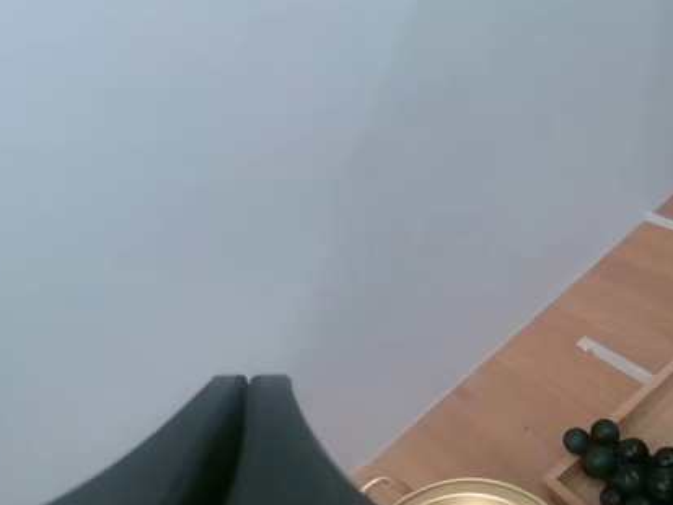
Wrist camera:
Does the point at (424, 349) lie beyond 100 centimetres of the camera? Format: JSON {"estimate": false}
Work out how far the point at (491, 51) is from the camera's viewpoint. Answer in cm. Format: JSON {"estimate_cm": 51.9}
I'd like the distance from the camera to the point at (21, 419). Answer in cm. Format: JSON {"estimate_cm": 44.1}
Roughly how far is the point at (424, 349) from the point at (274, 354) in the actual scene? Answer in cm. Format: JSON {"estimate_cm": 15.1}
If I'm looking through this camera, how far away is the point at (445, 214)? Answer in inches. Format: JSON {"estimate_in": 21.7}
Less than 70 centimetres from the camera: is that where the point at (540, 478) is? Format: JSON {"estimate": true}
